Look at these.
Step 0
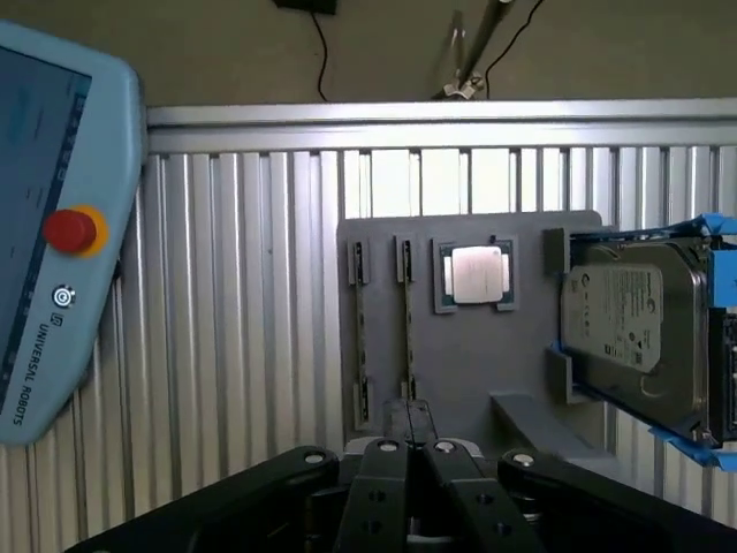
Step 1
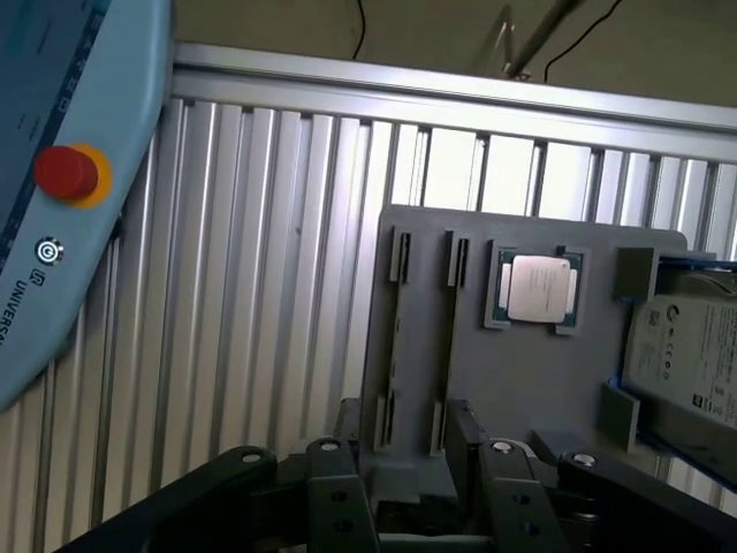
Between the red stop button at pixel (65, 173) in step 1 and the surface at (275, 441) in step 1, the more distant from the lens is the surface at (275, 441) in step 1.
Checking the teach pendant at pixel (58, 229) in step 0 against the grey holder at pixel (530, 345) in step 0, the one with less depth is the teach pendant.
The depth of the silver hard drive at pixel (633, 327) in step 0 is 25.8 cm.
